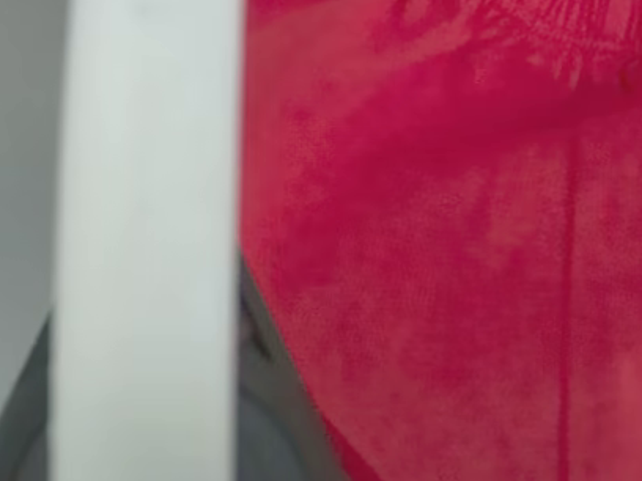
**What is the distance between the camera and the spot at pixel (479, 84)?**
I'd say 15.7 cm.

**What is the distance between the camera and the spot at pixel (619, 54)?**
I'd say 16.4 cm.

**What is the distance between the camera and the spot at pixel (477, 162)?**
I'd say 15.4 cm.

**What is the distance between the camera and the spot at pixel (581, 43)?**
I'd say 16.2 cm.

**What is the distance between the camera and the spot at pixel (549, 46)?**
I'd say 16.0 cm.

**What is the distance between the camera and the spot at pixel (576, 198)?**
I'd say 15.4 cm.

